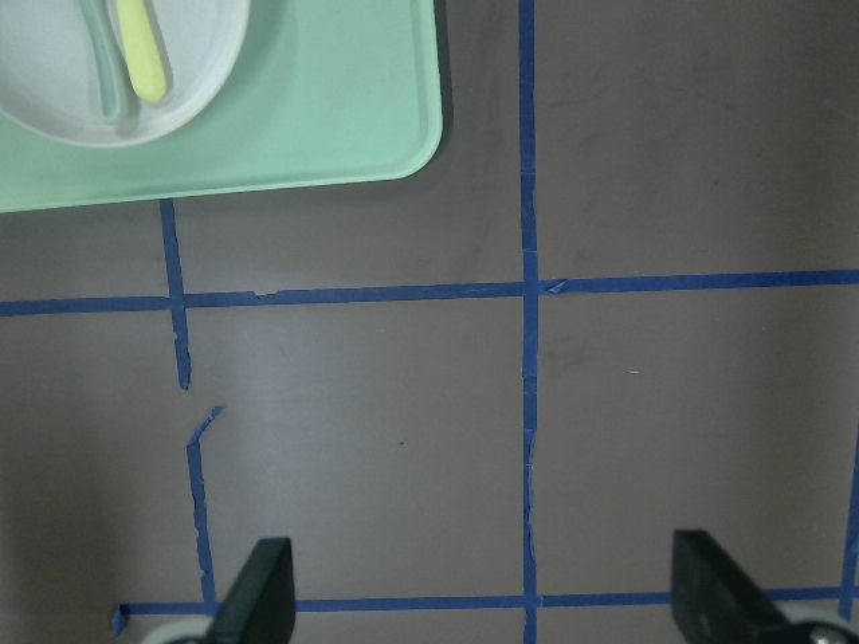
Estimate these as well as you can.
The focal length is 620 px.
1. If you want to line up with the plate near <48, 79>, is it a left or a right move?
It's left for the plate near <48, 79>.
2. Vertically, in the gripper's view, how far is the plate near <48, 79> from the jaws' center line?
Looks like 7.5 inches up.
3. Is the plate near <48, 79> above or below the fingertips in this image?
In the image, the plate near <48, 79> is above the fingertips.
